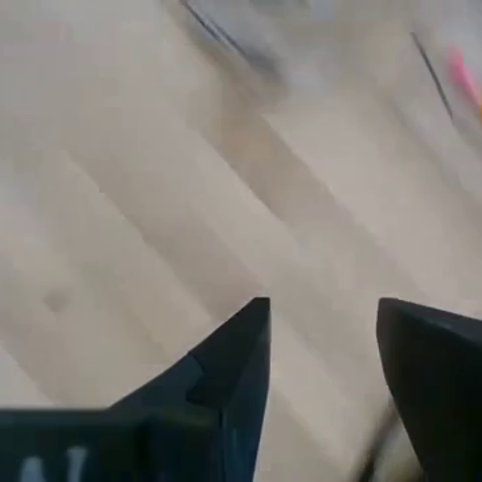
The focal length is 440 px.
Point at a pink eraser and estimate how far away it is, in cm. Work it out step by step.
Pixel: (462, 79)
Edges: (451, 55), (475, 104)
Apparent span = √((475 − 451)² + (104 − 55)²) = 55 px
Physical span ≈ 4.9 cm
Distance from the camera = focal length × physical span / apparent span = 440 × 4.9 / 55 = 39.2 cm
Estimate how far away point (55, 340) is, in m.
0.36
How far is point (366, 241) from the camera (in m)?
0.36
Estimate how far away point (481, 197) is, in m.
0.36
